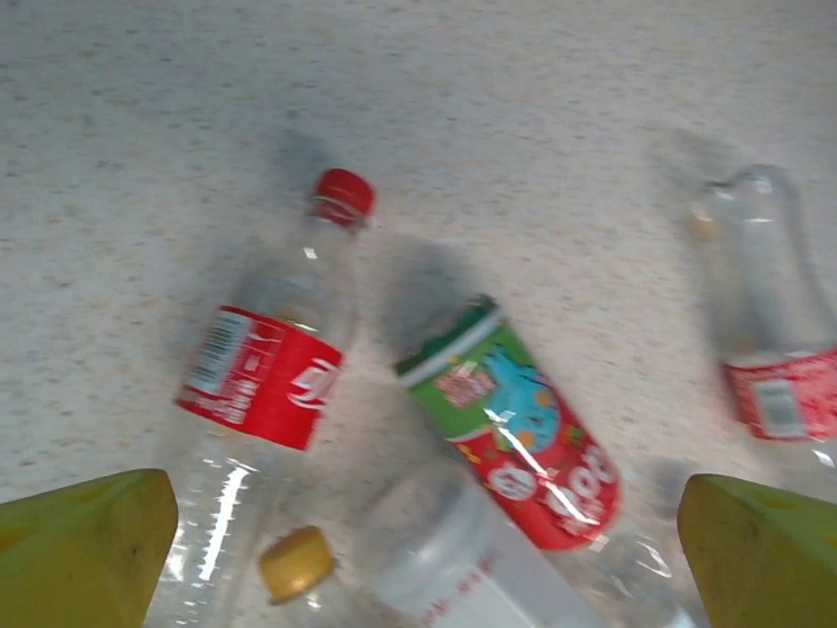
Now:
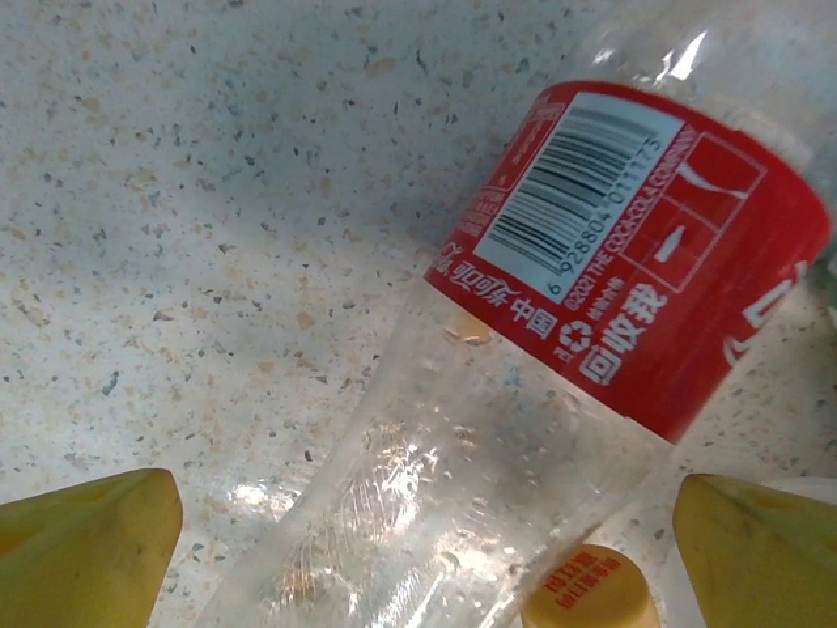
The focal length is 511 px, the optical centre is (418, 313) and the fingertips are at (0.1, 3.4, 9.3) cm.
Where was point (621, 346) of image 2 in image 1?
[243, 406]
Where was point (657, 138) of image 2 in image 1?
[241, 325]
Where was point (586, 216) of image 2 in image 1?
[220, 359]
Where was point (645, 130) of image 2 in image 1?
[236, 322]
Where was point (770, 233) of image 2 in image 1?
[293, 351]
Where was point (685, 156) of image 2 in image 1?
[252, 330]
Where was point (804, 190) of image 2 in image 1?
[302, 334]
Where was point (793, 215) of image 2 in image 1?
[300, 343]
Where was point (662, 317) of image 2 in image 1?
[256, 391]
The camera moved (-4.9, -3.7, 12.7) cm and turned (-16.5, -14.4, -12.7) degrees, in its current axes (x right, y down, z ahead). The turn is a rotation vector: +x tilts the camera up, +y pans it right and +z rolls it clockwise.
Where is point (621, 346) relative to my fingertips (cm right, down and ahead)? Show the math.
Match in image 1: (243, 406)
Lens distortion: small
Without the rotation = (243, 406) rotated by (16.5, 14.4, 12.7) degrees = (379, 232)
Shift in x = 379 - 621 = -242 px
Pixels from centre = 379 - 418 = -39 px
Depth = (focal length · move right - pixels from centre · move ahead) / shift = (511 · (-4.9) - (-39) · 12.7) / (-242) = (-2503.9 - (-495.3)) / (-242) = -2008.6 / (-242) = 8.3 cm
Right of the camera = (x - centre x) · depth / focal length = (621 - 418) · 8.3 / 511 = 3.3 cm
Down from the camera = (y - centre y) · depth / focal length = (346 - 313) · 8.3 / 511 = 0.5 cm
Offset = (right, down, depth) - fingertips = (3.3, 0.5, 8.3) - (0.1, 3.4, 9.3) = (3.2, -2.9, -1.0) cm
If I closed now, would that point be between the fingertips? no
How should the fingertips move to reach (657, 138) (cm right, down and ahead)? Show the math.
Match in image 1: (241, 325)
Lens distortion: small
Without the rotation = (241, 325) rotated by (16.5, 14.4, 12.7) degrees = (389, 153)
Shift in x = 389 - 657 = -268 px
Pixels from centre = 389 - 418 = -29 px
Depth = (focal length · move right - pixels from centre · move ahead) / shift = (511 · (-4.9) - (-29) · 12.7) / (-268) = (-2503.9 - (-368.3)) / (-268) = -2135.6 / (-268) = 8.0 cm
Right of the camera = (x - centre x) · depth / focal length = (657 - 418) · 8.0 / 511 = 3.7 cm
Down from the camera = (y - centre y) · depth / focal length = (138 - 313) · 8.0 / 511 = -2.7 cm
Offset = (right, down, depth) - fingertips = (3.7, -2.7, 8.0) - (0.1, 3.4, 9.3) = (3.6, -6.1, -1.3) cm
If I closed now, would that point be between the fingertips? no
